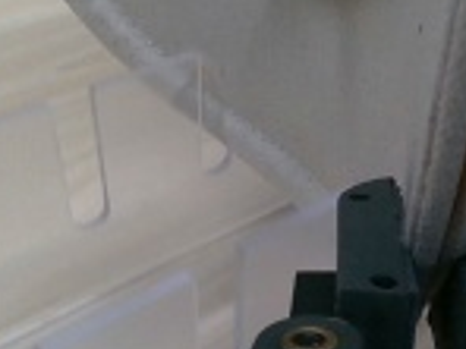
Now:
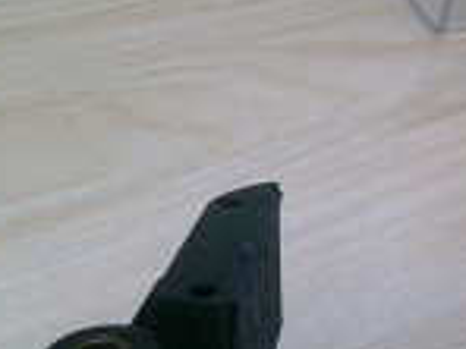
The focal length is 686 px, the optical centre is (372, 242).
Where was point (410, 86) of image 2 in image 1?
out of view
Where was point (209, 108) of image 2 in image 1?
out of view
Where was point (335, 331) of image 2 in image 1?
out of view
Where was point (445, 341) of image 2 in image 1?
out of view
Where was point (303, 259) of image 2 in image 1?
out of view
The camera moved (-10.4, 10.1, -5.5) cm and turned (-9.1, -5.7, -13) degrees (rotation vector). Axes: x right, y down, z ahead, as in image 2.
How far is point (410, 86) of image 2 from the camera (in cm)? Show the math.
Same point in image 1: out of view, so can't triangulate
Depth: about 20.4 cm
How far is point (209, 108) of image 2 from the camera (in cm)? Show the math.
Same point in image 1: out of view, so can't triangulate
Depth: about 18.8 cm
